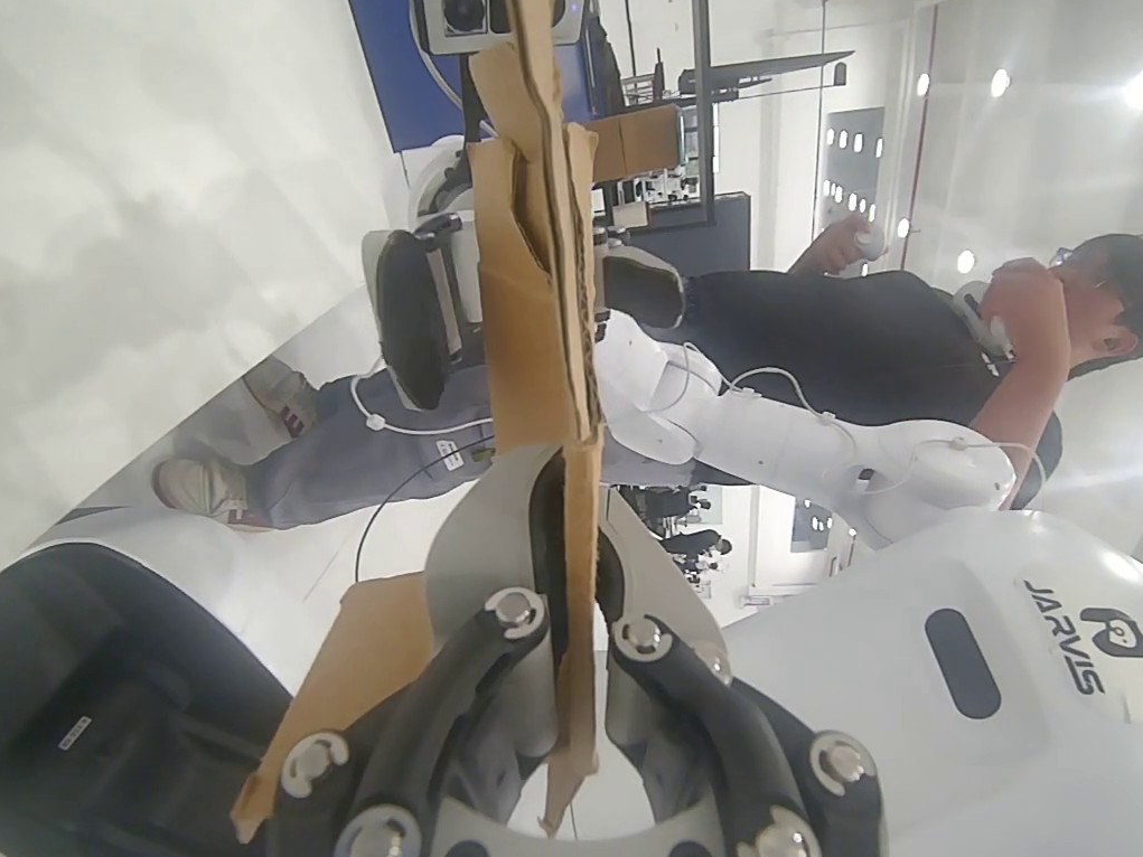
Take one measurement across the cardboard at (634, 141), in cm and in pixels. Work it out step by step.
Real size: about 8.8 cm
Edge pixels: (628, 113), (642, 174)
Size in pixels = sqrt((642 - 628)^2 + (174 - 113)^2) = 63 px
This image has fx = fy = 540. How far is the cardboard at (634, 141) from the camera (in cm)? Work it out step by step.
Depth = focal length * real size / size in pixels = 540 * 8.8 / 63 = 75.4 cm
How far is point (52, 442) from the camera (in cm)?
24.5
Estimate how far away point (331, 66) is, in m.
0.478
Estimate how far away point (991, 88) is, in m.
5.081
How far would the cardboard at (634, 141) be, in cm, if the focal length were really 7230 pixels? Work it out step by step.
Depth = focal length * real size / size in pixels = 7230 * 8.8 / 63 = 1009.9 cm
